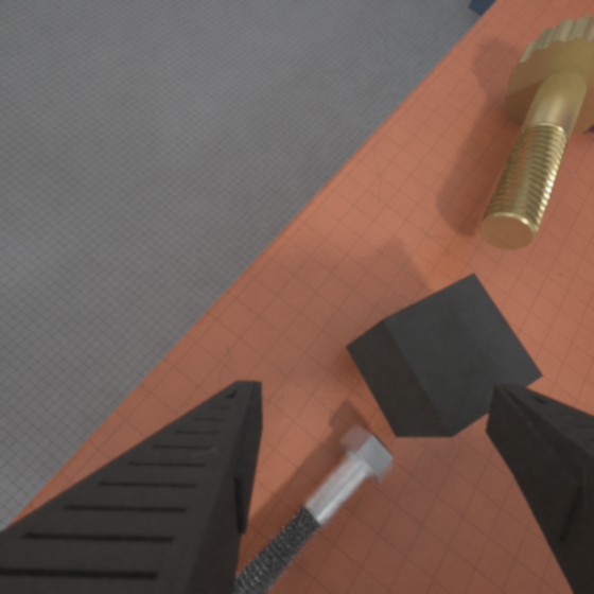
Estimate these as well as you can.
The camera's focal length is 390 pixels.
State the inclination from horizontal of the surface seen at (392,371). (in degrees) 90°
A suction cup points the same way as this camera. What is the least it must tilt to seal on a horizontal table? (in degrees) 22°
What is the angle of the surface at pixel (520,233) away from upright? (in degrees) 0°
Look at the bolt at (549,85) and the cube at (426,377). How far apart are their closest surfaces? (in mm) 33 mm
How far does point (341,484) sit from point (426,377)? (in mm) 42 mm
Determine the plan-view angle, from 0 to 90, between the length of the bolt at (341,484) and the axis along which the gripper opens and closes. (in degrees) 44°
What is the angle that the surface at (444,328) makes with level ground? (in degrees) 0°
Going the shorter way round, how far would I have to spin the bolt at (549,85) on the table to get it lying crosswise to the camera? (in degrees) 60°
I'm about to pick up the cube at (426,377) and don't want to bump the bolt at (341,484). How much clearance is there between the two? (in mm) 9 mm
